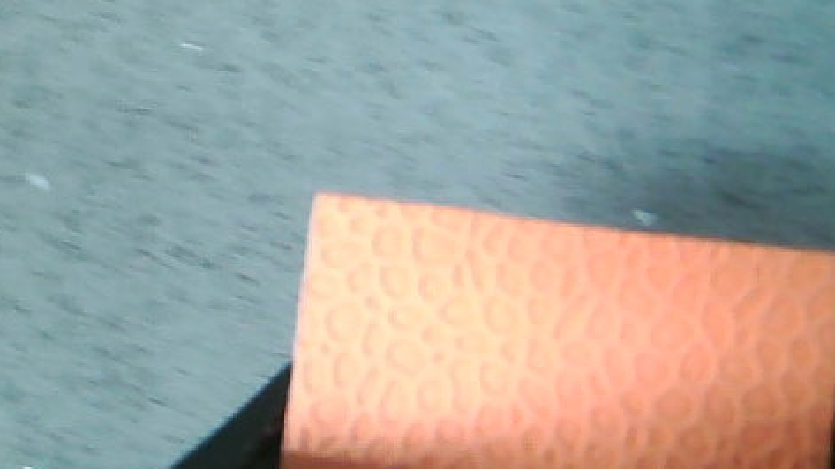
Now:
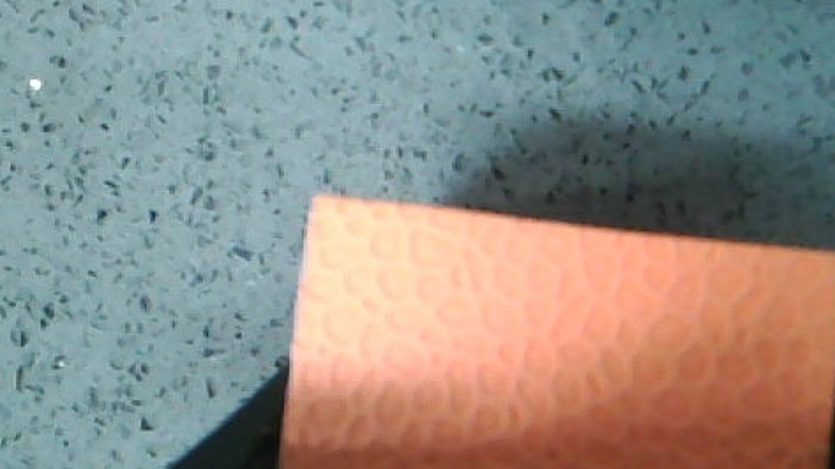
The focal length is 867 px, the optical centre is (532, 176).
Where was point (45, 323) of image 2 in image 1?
out of view
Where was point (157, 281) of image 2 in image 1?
out of view
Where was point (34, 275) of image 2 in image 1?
out of view
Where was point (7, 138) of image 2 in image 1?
out of view
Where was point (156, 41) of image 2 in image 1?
[11, 33]
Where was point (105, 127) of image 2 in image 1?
out of view
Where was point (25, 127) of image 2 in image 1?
out of view
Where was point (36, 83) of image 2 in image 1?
out of view
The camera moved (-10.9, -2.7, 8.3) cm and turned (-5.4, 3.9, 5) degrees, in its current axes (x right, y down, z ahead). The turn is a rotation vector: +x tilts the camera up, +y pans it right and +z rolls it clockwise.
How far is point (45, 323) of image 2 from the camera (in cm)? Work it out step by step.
Same point in image 1: out of view, so can't triangulate
Depth ≈ 17.0 cm
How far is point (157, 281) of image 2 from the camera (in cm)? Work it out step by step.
Same point in image 1: out of view, so can't triangulate
Depth ≈ 16.9 cm
